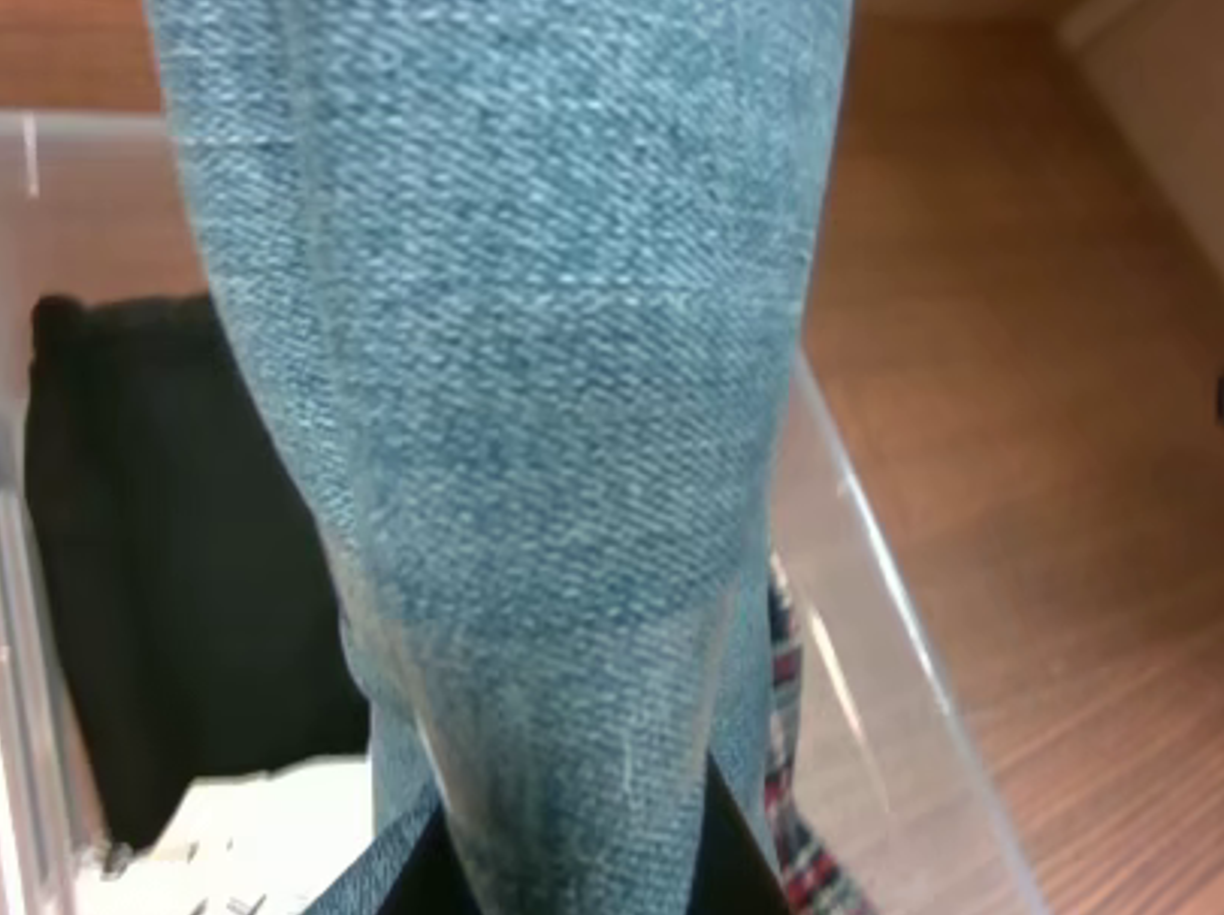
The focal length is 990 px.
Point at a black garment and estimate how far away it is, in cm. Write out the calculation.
Position in the image: (188, 587)
Endpoints: (104, 305), (238, 772)
Apparent size = √((238 - 104)² + (772 - 305)²) = 486 px
Real size ≈ 15.4 cm
Depth = focal length × real size / apparent size = 990 × 15.4 / 486 = 31.4 cm
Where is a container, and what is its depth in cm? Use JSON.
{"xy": [40, 191], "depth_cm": 29.2}
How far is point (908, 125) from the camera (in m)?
0.72
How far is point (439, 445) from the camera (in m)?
0.07
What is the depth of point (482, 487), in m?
0.07
